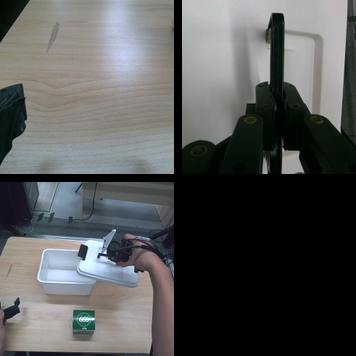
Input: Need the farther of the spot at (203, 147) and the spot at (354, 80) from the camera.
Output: It would be the spot at (354, 80).
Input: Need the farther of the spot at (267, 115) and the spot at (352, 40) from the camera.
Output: It would be the spot at (352, 40).
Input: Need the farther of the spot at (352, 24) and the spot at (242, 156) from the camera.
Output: It would be the spot at (352, 24).
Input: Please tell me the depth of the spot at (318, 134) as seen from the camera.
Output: 64 millimeters from the camera.
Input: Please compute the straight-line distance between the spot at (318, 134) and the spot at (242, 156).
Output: ~31 millimeters
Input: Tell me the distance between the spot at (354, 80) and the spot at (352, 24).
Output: 458 millimeters
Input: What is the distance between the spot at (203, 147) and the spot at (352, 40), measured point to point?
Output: 1521 millimeters
